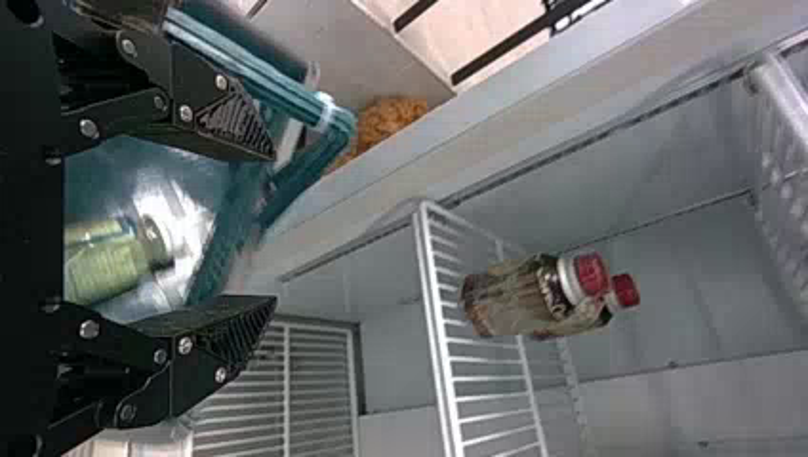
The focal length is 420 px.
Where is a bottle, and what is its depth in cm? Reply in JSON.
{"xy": [521, 298], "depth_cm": 36.1}
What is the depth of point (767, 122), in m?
0.31
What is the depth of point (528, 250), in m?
0.62
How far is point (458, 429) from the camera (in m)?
0.33
